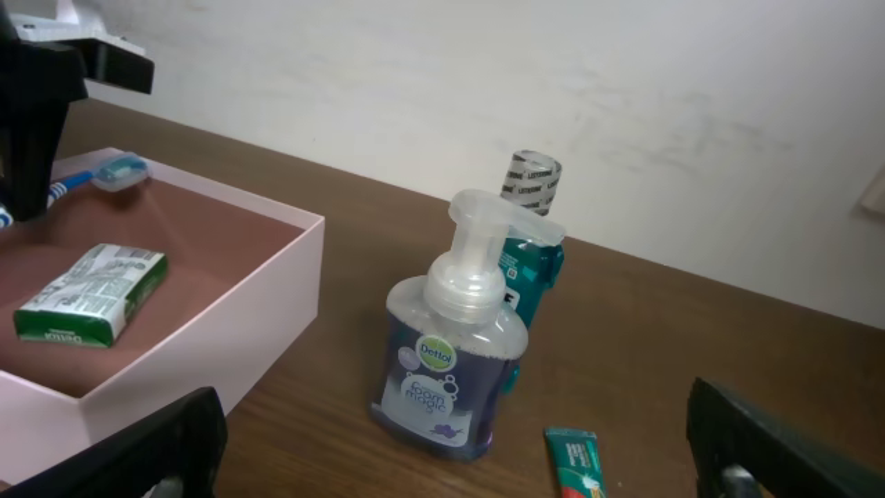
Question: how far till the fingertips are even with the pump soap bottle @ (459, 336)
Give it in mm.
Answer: 124

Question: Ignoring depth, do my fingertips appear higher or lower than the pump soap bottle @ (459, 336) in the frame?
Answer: lower

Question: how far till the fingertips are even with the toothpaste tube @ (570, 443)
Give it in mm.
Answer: 146

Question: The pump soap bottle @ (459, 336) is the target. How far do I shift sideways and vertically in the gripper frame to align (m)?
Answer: right by 0.010, down by 0.070

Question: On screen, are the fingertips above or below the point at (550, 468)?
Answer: above

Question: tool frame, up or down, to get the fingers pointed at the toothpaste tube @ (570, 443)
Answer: down

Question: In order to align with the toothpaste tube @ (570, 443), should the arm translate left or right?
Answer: right

